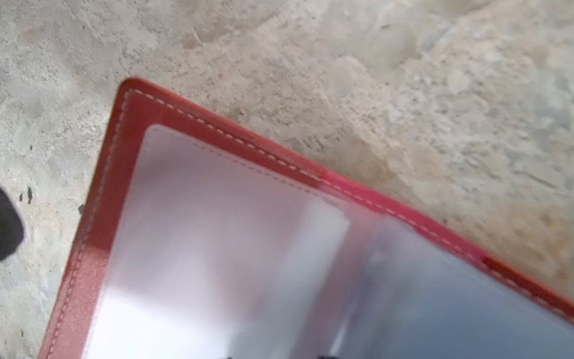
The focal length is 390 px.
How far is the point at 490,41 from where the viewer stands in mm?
93

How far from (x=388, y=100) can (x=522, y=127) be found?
0.03 meters

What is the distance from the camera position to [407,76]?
0.10 metres

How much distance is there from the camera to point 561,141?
86mm

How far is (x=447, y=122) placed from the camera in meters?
0.10

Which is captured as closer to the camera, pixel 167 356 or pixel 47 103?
pixel 167 356

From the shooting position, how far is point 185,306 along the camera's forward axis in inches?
4.87

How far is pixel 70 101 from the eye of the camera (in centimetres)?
18.0

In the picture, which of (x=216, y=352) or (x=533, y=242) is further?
(x=216, y=352)

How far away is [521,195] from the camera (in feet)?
0.29

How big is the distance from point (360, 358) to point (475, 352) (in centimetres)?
2.9

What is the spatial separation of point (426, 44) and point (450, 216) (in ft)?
0.14

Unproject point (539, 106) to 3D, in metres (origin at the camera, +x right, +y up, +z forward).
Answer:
(0.056, 0.015, 0.088)

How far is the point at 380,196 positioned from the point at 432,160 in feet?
0.05

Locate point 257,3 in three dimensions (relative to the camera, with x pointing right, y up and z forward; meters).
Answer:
(-0.010, 0.055, 0.126)

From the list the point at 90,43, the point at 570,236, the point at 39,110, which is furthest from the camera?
the point at 39,110

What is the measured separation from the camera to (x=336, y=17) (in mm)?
112

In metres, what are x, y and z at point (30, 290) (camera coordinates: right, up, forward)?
(-0.132, -0.053, 0.196)

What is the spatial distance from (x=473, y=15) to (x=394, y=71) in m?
0.02

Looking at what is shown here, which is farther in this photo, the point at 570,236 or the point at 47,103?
the point at 47,103

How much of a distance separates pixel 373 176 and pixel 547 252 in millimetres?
42

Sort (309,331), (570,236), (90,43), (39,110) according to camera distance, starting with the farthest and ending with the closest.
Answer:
1. (39,110)
2. (90,43)
3. (309,331)
4. (570,236)

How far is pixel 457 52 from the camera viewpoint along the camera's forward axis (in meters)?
0.10
